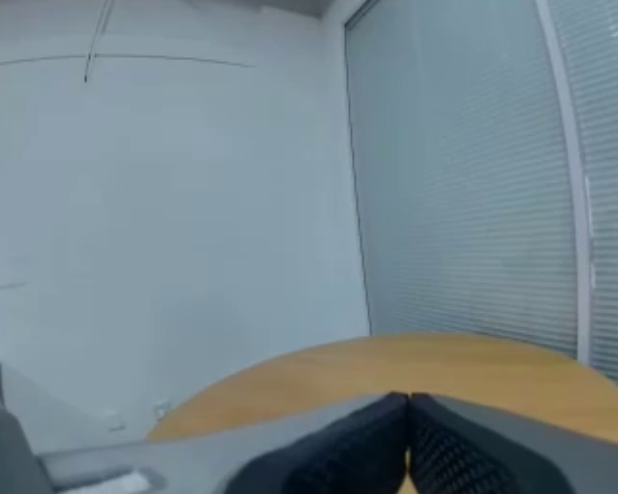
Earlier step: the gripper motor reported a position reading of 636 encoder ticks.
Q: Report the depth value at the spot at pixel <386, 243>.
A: 133.8 centimetres
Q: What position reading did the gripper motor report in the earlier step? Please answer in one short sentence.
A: The gripper motor reported a position reading of 636 encoder ticks.
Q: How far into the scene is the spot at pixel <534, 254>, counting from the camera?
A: 66.5 centimetres
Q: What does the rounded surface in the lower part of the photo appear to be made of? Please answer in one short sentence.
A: It appears to be made of wood or a wood-effect material.
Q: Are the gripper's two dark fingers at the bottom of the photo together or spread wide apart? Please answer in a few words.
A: Together at the tips
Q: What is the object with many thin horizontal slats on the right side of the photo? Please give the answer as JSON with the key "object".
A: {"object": "window blind"}
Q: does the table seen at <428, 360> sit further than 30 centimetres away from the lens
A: yes
